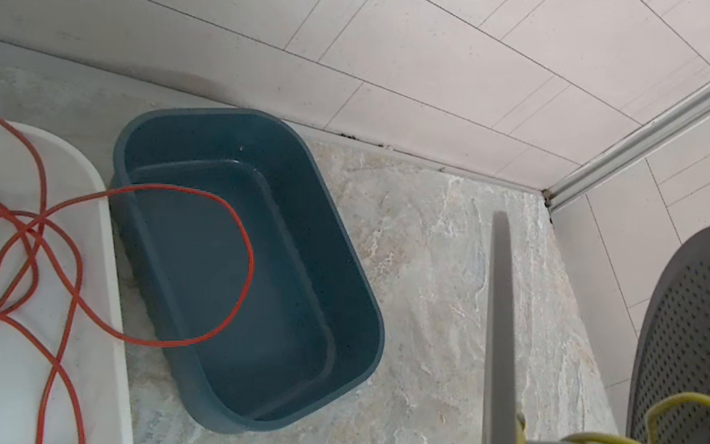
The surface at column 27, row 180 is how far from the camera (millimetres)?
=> roughly 423 millimetres
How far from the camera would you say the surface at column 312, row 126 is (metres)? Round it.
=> roughly 0.67 metres
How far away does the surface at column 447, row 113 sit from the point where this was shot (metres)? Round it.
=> roughly 0.70 metres
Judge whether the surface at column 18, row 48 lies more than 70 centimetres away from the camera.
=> no
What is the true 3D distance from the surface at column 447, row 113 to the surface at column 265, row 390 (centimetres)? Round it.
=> roughly 39 centimetres
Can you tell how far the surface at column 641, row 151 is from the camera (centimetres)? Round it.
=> roughly 80 centimetres
